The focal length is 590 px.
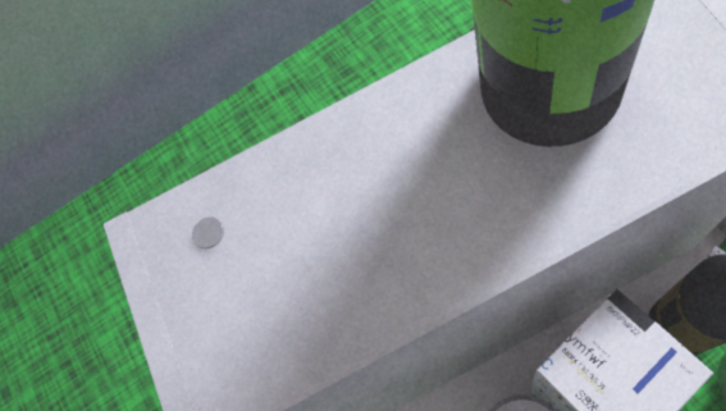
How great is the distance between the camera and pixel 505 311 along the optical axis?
0.374 metres

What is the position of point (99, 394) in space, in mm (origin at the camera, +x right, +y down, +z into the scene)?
(-273, 199, 640)

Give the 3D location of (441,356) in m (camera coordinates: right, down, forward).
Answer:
(0.056, 0.108, 0.409)

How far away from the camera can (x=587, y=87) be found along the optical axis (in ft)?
0.934

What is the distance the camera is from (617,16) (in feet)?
0.783

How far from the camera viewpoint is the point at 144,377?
635mm

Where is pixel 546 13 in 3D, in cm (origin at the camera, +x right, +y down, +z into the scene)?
(7.5, -7.9, 23.7)

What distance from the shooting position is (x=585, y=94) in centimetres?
29.0

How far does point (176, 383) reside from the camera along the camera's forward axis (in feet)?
1.137

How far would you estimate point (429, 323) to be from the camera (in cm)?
32.3

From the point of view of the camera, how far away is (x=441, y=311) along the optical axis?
32.4 cm

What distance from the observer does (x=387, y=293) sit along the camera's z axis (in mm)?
335

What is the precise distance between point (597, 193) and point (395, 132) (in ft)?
0.423
